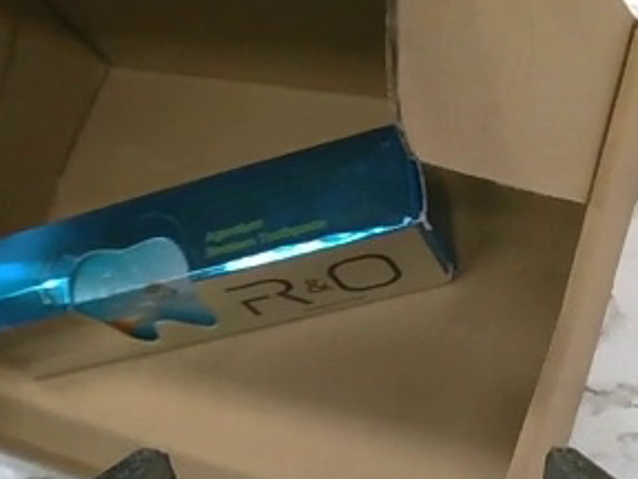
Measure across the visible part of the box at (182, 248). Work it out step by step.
Physical size ≈ 6.2 cm
Edges: (168, 190), (206, 341)
Apparent size = √((206 − 168)² + (341 − 190)²) = 156 px
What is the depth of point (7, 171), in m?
0.372
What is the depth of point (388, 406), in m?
0.316
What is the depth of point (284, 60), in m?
0.355
